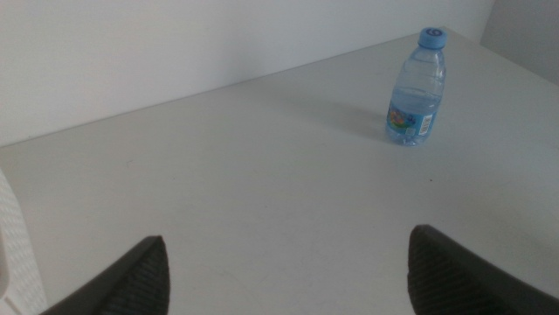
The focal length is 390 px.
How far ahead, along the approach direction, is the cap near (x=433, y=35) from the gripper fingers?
386 millimeters
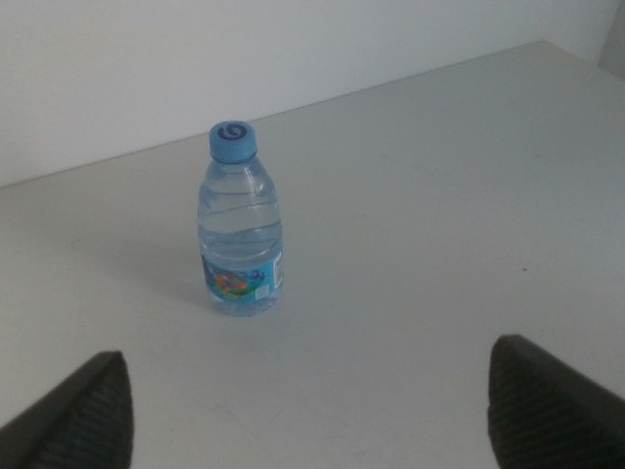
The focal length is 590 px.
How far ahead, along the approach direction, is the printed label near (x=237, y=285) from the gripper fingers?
305 millimeters
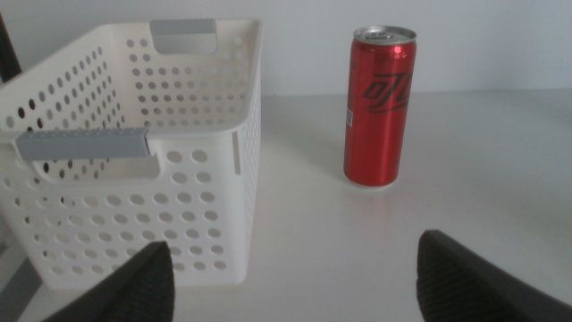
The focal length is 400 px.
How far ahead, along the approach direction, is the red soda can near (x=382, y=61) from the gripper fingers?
233 millimeters
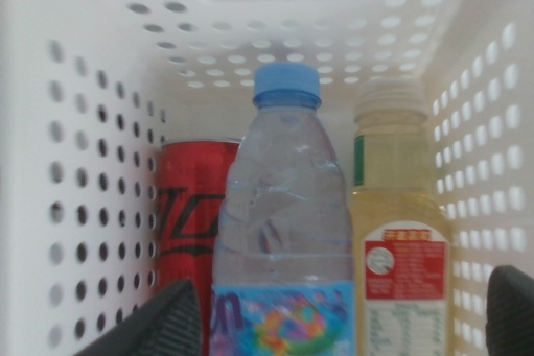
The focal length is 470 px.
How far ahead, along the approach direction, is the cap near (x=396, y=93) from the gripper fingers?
160 millimeters
